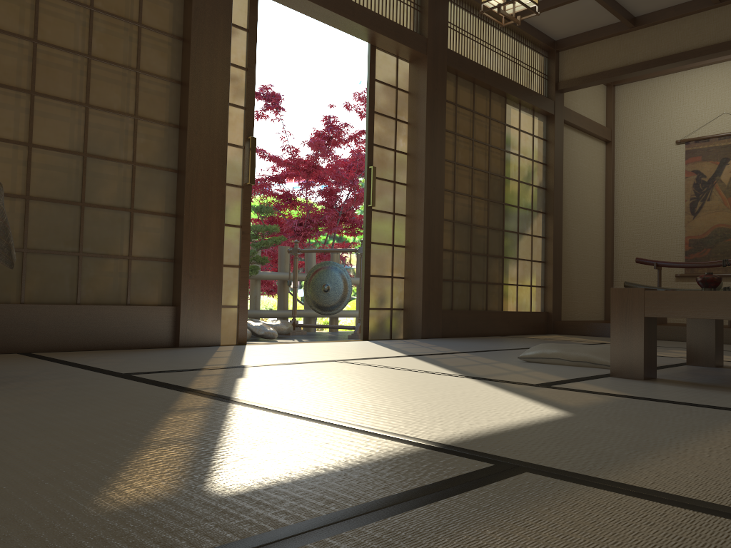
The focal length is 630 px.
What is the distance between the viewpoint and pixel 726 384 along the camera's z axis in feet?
7.59

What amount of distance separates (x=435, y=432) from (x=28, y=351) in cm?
234

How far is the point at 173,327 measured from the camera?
3449 millimetres

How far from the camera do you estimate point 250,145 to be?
3951 millimetres

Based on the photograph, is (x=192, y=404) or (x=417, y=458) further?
(x=192, y=404)

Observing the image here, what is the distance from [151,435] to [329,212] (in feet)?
24.9

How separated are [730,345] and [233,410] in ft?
15.5

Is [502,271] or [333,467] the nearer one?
[333,467]

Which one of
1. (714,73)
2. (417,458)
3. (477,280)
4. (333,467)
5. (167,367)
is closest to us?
(333,467)

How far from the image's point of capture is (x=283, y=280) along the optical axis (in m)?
7.33

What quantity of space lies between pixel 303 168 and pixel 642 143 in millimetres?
4298

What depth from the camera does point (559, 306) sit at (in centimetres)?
644

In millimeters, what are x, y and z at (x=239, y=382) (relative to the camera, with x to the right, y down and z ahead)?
(-404, 349, 2029)

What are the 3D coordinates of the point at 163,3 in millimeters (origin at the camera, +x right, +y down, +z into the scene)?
(-1114, -1487, 3485)

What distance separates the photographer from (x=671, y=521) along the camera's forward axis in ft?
2.63

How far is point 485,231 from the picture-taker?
18.6ft

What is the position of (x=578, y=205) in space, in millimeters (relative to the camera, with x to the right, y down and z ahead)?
(2333, -754, 6931)

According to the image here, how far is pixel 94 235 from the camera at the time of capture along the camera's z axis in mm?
3202

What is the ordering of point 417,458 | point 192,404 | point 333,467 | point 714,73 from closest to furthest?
point 333,467, point 417,458, point 192,404, point 714,73

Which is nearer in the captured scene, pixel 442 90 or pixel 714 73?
pixel 442 90

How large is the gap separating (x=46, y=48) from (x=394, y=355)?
2.27m

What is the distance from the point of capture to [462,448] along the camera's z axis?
118 centimetres

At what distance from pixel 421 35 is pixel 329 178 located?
4974mm
